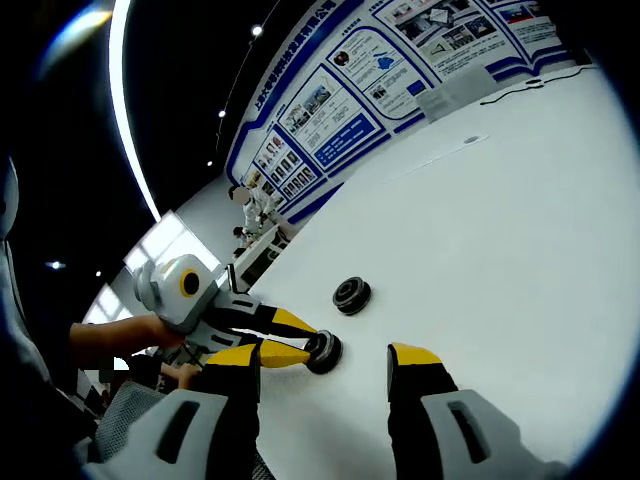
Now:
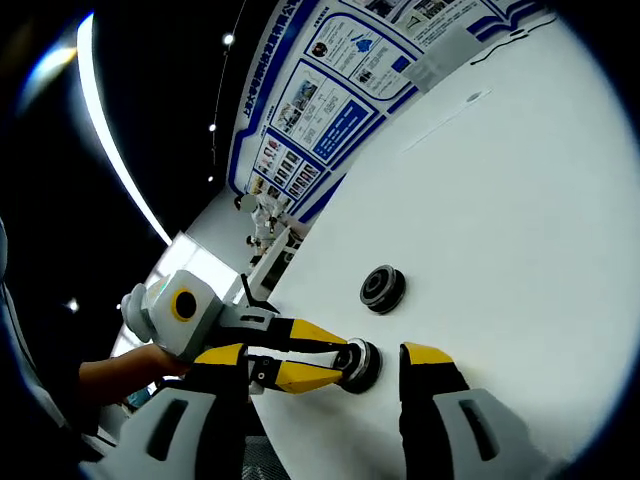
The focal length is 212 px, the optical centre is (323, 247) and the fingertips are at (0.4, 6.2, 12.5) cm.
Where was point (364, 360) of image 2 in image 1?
[328, 347]
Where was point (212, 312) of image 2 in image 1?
[209, 293]
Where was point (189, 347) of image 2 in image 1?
[187, 319]
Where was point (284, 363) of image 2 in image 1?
[265, 341]
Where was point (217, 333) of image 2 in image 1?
[211, 311]
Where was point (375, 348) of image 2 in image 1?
[338, 340]
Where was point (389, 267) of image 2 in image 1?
[359, 279]
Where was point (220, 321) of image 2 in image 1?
[215, 302]
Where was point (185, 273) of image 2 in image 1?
[192, 257]
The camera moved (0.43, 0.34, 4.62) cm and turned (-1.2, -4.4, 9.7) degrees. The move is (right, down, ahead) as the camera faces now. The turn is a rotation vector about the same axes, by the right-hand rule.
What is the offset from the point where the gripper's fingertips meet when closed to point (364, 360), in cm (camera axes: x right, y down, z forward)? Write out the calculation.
Match in image 1: (328, 347)
Lens distortion: too large to triangulate
Estimated depth ≈ 13.1 cm
Right of the camera ≈ 2.8 cm
Down from the camera ≈ 7.9 cm
From the fingertips = (right, down, depth) − fingertips = (2.8, 7.9, 13.1) − (0.4, 6.2, 12.5) = (2.4, 1.7, 0.6) cm
Is that point where the fingertips would close? maybe
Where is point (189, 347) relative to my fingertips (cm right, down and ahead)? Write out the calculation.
Match in image 1: (187, 319)
Lens distortion: too large to triangulate
Estimated depth ≈ 13.5 cm
Right of the camera ≈ -11.1 cm
Down from the camera ≈ 8.3 cm
From the fingertips = (right, down, depth) − fingertips = (-11.1, 8.3, 13.5) − (0.4, 6.2, 12.5) = (-11.5, 2.1, 1.0) cm
Is that point where the fingertips would close? no
